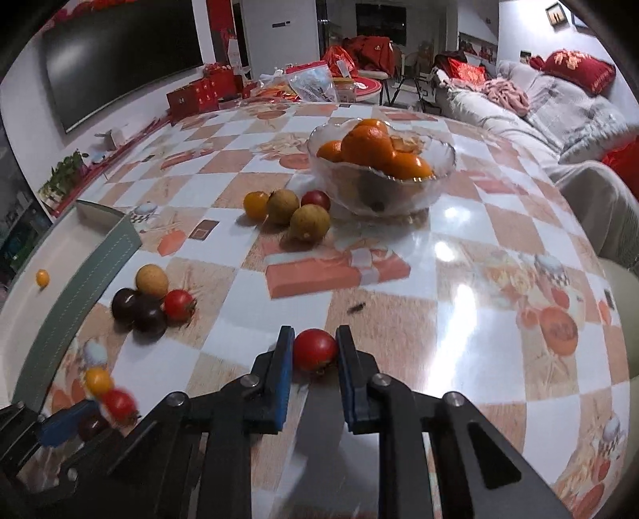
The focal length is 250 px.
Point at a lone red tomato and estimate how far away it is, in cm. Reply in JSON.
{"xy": [314, 349], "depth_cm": 10.9}
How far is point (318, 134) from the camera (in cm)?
19.8
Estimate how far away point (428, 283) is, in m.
0.15
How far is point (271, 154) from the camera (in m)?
0.27
